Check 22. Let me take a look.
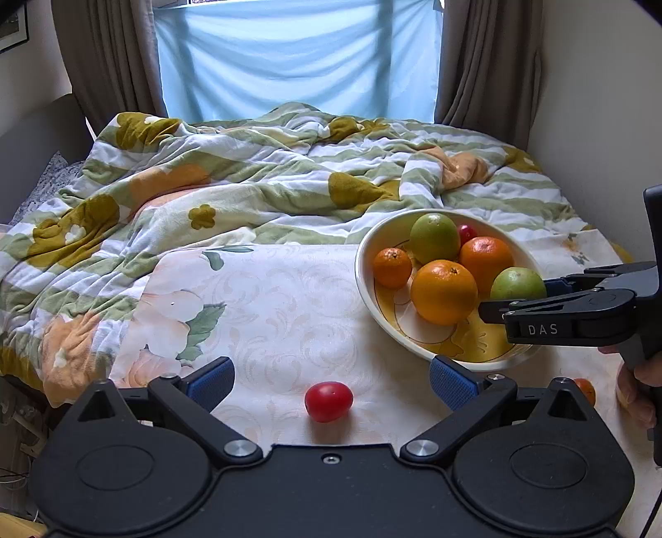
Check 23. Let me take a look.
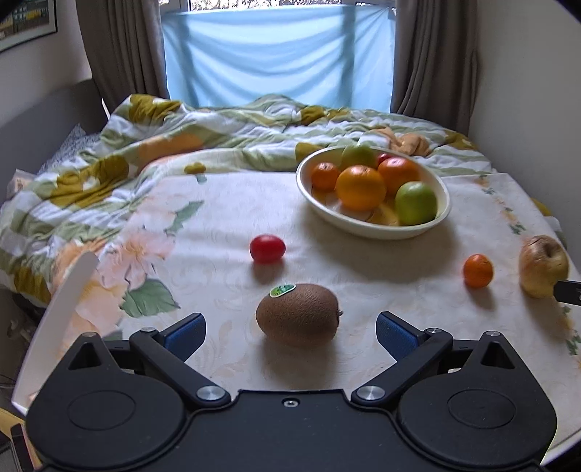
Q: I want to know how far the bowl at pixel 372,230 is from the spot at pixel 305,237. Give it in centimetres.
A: about 7.4 centimetres
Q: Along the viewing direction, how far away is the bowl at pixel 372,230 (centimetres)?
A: about 25.0 centimetres
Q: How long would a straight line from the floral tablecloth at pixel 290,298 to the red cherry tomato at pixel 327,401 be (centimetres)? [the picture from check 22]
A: about 11.6 centimetres
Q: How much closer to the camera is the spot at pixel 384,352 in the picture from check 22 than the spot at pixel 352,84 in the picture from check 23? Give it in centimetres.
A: 101.6 centimetres
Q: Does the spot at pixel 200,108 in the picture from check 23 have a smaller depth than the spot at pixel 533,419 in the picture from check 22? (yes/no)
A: no
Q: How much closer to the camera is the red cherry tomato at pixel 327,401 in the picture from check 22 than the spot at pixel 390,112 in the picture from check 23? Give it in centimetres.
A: 110.7 centimetres
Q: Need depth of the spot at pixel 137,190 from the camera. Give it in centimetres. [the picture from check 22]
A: about 67.5 centimetres
